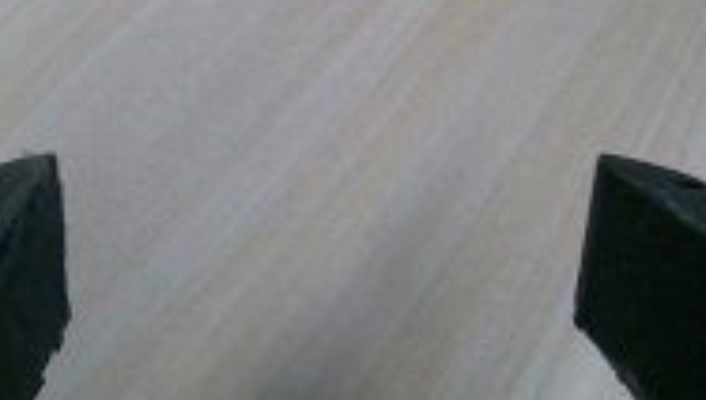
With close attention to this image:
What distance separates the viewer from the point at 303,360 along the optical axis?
14.5 centimetres

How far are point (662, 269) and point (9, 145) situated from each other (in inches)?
4.62

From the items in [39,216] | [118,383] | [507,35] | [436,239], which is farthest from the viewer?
[507,35]

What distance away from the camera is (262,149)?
0.160m

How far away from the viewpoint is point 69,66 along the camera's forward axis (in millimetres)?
160

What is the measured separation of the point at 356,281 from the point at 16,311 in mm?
79

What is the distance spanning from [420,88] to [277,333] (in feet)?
0.196

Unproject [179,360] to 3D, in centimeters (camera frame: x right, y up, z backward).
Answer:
(-3.0, -2.8, -14.2)

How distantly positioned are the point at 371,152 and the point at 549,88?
1.64 inches

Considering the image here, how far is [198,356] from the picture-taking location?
142 millimetres

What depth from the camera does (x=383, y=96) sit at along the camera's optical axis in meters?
0.169

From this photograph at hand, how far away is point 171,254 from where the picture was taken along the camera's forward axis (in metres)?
0.149

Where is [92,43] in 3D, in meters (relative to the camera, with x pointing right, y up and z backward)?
(-0.054, 0.032, -0.163)

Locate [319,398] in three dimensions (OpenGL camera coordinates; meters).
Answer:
(-0.006, -0.034, -0.143)

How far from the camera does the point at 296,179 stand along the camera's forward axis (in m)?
0.159

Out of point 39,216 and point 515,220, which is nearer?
point 39,216

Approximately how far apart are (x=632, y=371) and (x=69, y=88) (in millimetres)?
115

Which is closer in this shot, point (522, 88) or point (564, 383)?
point (564, 383)

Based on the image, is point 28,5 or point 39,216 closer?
point 39,216

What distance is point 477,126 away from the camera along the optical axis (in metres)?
0.170

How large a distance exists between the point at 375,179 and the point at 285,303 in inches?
1.22

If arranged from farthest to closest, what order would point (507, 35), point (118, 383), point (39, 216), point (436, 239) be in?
1. point (507, 35)
2. point (436, 239)
3. point (118, 383)
4. point (39, 216)

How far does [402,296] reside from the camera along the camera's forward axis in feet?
0.502
